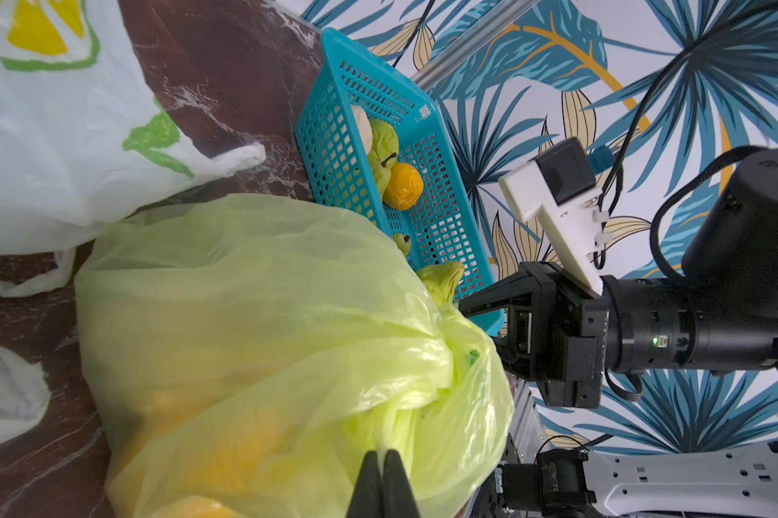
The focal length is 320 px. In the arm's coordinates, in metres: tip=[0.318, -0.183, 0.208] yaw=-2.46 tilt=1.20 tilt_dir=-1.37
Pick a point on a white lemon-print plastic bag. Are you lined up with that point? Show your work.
White lemon-print plastic bag: pixel (58, 146)
Going straight down, the gripper lands at: (152, 466)
Error right in the picture ≈ -0.101 m
Error up in the picture ≈ 0.110 m
Picture right, in the arm's axes = (cos(yaw), sin(yaw)) = (cos(-2.46), sin(-2.46)) = (-0.777, -0.630)
Picture up, in the arm's axes = (-sin(yaw), cos(yaw)) = (0.630, -0.777)
Move = error right · picture right + error up · picture up = -0.101 · (-0.777, -0.630) + 0.110 · (0.630, -0.777) = (0.148, -0.022) m
New position = tip + move = (0.318, -0.183) + (0.148, -0.022) = (0.466, -0.205) m
Distance to move = √(0.148² + (-0.022)²) = 0.150 m
Lined up (within 0.02 m)? 0.150 ≥ 0.02, so no
